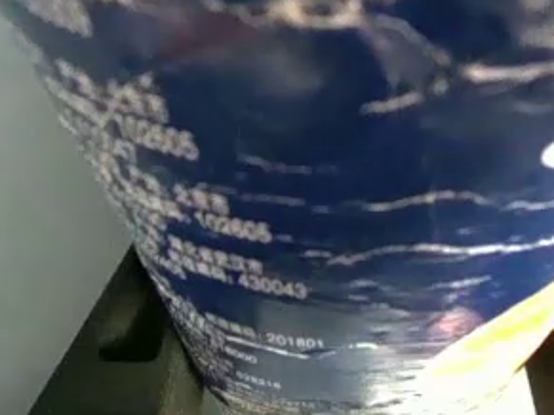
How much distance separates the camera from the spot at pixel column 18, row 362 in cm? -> 18.5cm
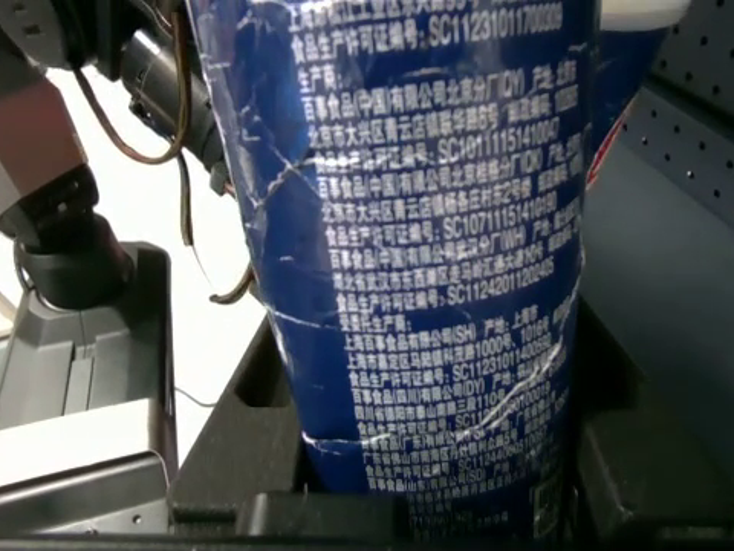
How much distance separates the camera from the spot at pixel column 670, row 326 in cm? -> 28.1cm
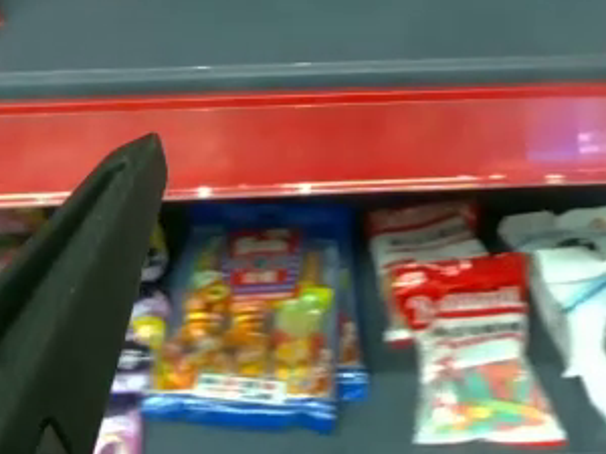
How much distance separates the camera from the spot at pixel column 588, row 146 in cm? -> 24.6cm
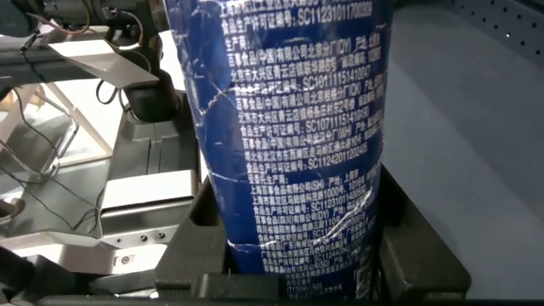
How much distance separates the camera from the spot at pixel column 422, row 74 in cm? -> 34.3cm
